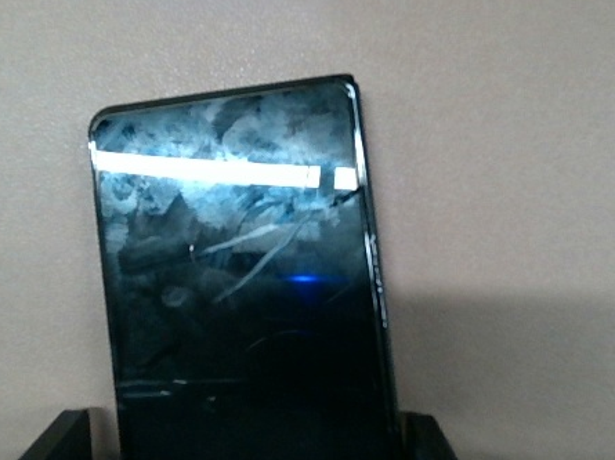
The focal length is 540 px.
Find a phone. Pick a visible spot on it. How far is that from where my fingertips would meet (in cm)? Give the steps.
Where the fingertips would meet: pixel (251, 427), depth ~ 16.4 cm
Phone: pixel (248, 323), depth ~ 13.7 cm
Forward = object depth - fingertip depth = 13.7 - 16.4 = -2.7 cm
Right of the fingertips ~ 0.1 cm
Down from the fingertips ~ -3.6 cm
Distance = sqrt(forward**2 + right**2 + down**2) = sqrt((-2.7)**2 + 0.1**2 + (-3.6)**2) = 4.5 cm
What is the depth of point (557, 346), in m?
0.145
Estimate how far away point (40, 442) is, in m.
0.129
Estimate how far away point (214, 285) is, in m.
0.138
